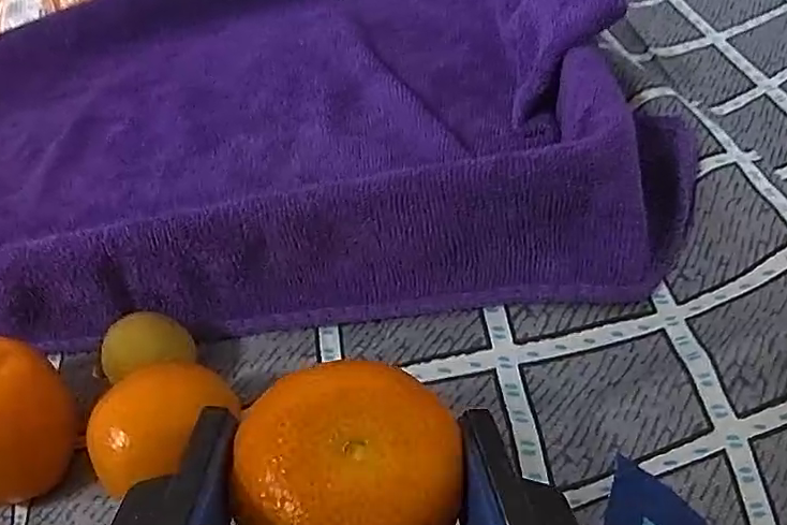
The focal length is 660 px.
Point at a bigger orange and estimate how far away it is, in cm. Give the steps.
Location: (347, 455)
Edge pixels: (232, 476), (462, 476)
Span in the image = 462 - 232 = 230 px
Physical span ≈ 3.6 cm
Depth = focal length × physical span / span in the image = 660 × 3.6 / 230 = 10.3 cm
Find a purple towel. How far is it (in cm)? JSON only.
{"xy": [377, 120], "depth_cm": 21.6}
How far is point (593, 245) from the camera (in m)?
0.144
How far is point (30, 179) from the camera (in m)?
0.255
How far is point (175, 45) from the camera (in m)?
0.313
